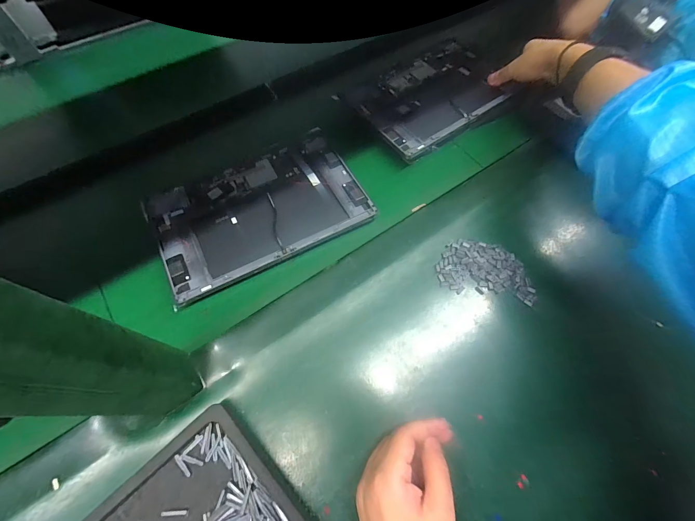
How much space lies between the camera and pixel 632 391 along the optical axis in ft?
1.032

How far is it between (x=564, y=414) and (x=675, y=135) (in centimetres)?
26.8

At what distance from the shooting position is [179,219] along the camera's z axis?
1.255ft

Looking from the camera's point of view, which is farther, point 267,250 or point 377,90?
point 377,90

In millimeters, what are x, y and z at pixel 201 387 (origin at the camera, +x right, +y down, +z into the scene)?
(-140, 122, 295)

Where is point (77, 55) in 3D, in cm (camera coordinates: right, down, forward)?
(-46.1, -35.1, 52.3)

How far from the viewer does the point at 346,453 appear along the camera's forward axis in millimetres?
284

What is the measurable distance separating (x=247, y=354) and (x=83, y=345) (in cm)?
15.9

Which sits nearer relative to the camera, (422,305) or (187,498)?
(187,498)

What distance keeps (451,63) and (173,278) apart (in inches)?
21.04

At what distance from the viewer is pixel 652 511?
10.84 inches

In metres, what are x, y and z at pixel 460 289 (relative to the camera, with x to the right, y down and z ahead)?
(0.131, 0.033, 0.355)

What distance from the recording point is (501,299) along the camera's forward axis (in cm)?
35.0

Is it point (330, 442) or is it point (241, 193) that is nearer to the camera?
point (330, 442)

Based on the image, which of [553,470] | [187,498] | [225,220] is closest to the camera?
[187,498]

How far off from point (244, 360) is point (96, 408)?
0.128m

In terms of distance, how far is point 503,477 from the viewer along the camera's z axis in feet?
0.920

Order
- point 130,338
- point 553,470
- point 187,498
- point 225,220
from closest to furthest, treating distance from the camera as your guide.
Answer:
point 130,338, point 187,498, point 553,470, point 225,220

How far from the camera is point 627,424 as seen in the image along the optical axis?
0.306 m

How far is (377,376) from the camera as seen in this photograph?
0.311 meters

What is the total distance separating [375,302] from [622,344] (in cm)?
26.2

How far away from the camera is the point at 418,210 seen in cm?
40.6

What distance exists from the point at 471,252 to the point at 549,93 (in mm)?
278
